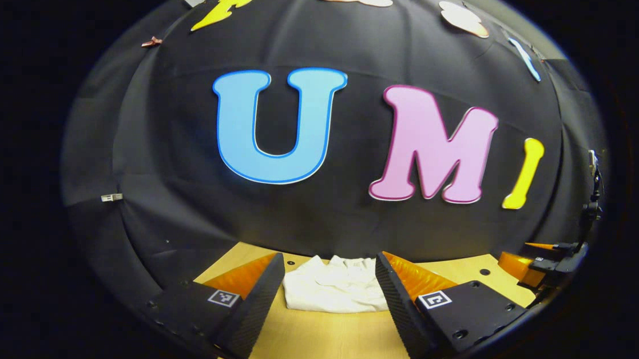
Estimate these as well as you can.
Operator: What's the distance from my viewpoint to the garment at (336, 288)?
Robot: 431 millimetres
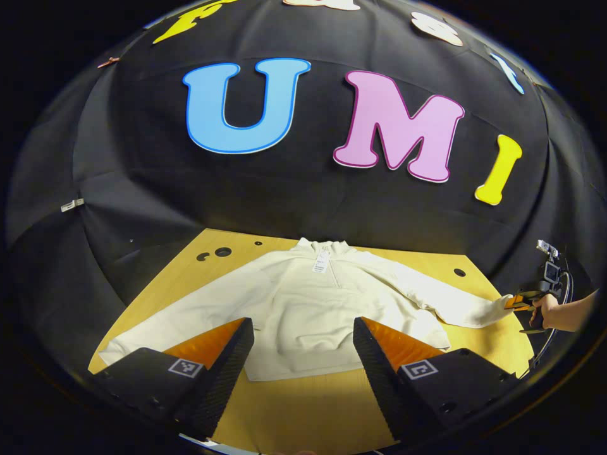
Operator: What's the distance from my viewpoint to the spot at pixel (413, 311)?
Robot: 419 millimetres
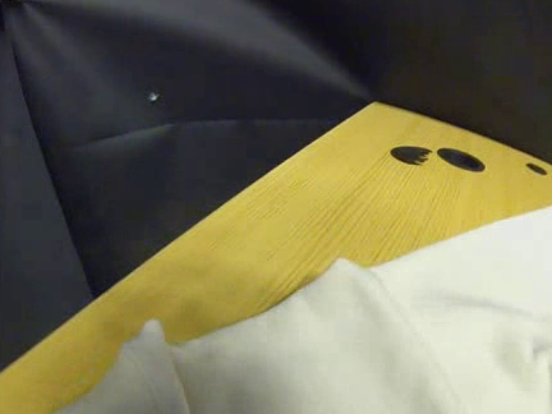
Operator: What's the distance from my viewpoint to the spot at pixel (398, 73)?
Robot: 421 millimetres
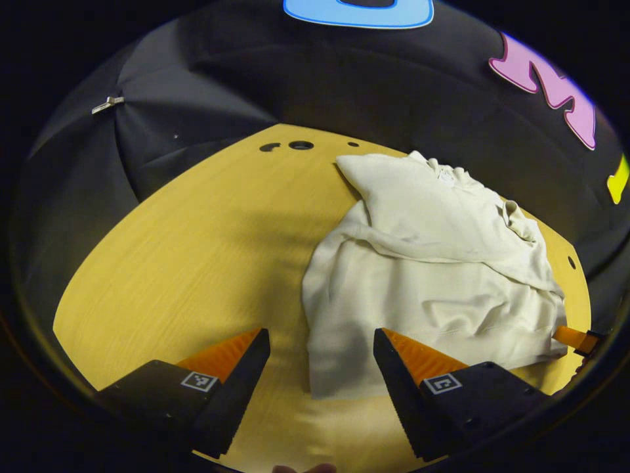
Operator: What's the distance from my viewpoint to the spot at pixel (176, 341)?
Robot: 136 millimetres
